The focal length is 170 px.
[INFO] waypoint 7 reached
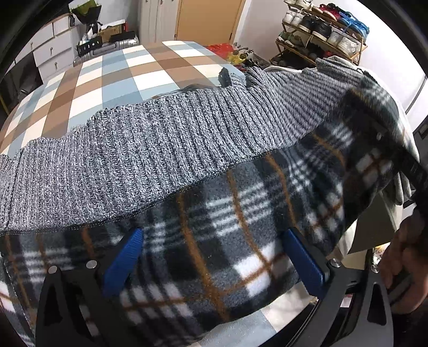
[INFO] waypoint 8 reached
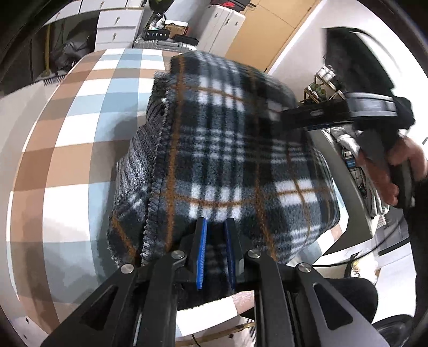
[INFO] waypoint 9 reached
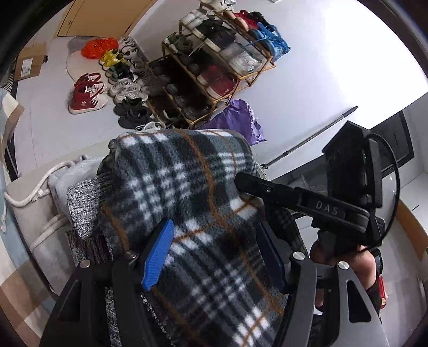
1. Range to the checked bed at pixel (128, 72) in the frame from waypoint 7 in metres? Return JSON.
{"value_m": 0.250}
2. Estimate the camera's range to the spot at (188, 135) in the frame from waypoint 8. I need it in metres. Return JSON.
{"value_m": 0.122}
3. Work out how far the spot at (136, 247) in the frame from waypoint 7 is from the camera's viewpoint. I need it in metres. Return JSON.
{"value_m": 0.090}
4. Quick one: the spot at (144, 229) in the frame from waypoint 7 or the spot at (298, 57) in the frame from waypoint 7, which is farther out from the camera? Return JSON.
{"value": "spot at (298, 57) in the frame from waypoint 7"}
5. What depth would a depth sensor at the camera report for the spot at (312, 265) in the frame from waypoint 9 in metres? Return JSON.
{"value_m": 0.062}
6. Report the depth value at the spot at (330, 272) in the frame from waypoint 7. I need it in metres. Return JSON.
{"value_m": 0.059}
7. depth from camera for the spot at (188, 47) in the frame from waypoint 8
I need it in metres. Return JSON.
{"value_m": 0.859}
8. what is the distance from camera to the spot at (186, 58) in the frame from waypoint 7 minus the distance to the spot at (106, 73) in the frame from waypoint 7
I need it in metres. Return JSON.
{"value_m": 0.062}
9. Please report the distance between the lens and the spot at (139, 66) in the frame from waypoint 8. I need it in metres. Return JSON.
{"value_m": 0.304}
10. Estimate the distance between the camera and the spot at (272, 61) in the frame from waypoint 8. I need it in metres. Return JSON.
{"value_m": 1.684}
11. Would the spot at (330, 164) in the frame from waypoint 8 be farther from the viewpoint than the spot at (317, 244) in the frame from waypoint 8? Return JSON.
{"value": true}
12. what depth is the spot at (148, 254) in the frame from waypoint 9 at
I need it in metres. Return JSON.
{"value_m": 0.073}
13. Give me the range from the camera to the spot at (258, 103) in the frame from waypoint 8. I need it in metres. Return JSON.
{"value_m": 0.144}
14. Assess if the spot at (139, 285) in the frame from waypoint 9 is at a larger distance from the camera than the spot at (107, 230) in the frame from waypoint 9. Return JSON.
{"value": false}
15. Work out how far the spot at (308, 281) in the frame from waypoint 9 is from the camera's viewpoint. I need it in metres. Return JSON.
{"value_m": 0.053}
